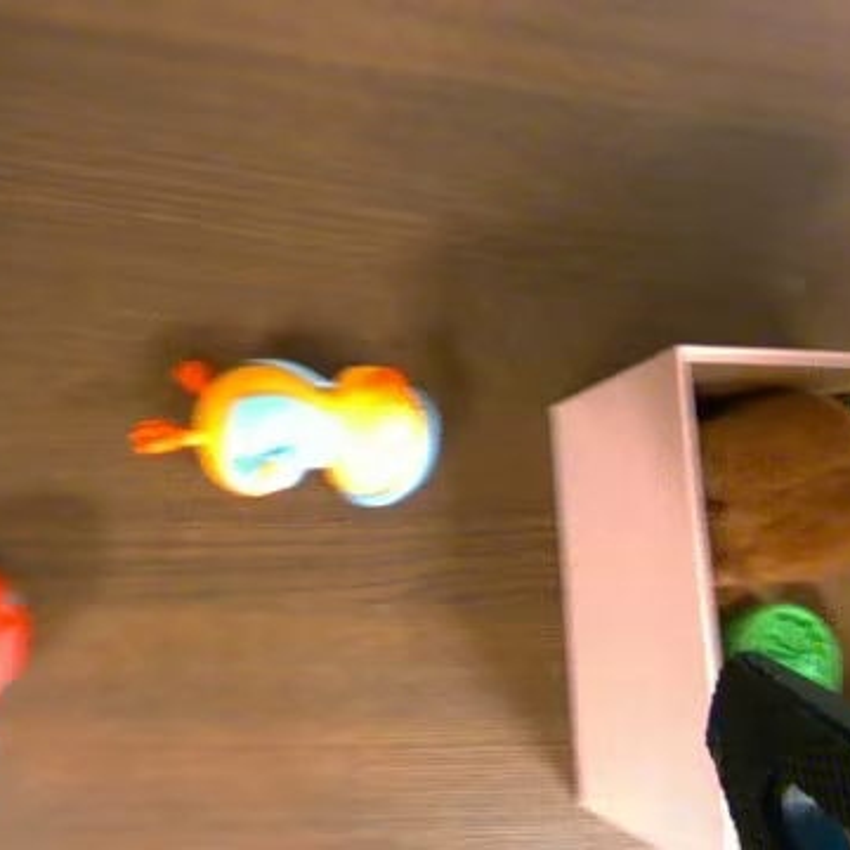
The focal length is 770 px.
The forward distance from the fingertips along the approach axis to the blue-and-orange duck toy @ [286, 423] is two hundred one millimetres.
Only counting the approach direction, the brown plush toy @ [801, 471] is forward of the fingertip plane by one hundred ninety-four millimetres.
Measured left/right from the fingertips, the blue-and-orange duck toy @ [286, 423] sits twenty-six millimetres left.
